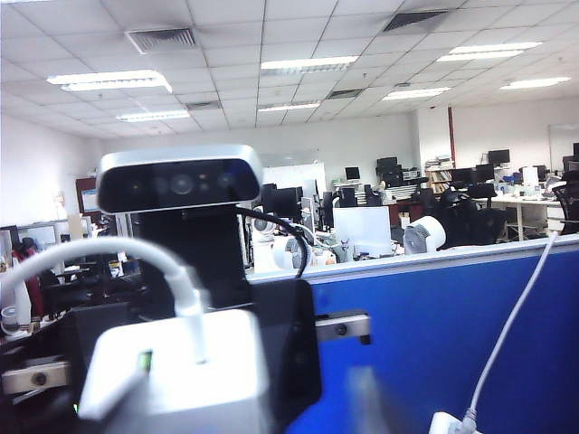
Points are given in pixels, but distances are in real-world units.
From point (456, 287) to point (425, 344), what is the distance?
10.4 cm

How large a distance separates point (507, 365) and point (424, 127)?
662.6 cm

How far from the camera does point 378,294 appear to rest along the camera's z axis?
653 mm

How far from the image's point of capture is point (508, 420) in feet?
2.267

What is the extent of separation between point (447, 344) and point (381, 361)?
11.2 centimetres

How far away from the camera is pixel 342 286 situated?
64.7 centimetres

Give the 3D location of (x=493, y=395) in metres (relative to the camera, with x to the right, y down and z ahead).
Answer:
(0.329, 0.298, 0.685)

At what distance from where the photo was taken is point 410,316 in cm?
66.0

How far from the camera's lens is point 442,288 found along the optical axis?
66.3 centimetres

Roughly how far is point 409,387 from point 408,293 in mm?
152

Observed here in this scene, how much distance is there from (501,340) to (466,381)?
87 millimetres

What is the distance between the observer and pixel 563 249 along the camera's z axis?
2.214ft

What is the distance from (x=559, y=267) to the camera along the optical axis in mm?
677

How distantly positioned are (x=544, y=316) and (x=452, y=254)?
0.186 metres

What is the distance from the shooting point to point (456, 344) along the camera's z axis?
669mm

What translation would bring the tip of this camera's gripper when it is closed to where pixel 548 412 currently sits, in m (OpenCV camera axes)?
(0.440, 0.297, 0.601)

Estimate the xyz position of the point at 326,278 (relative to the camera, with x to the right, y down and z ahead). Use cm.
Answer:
(4.9, 9.8, 64.5)

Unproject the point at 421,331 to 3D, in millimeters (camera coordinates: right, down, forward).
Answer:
(203, 186, 663)

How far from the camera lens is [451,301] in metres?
0.666

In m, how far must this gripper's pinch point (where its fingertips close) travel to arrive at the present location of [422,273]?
0.605
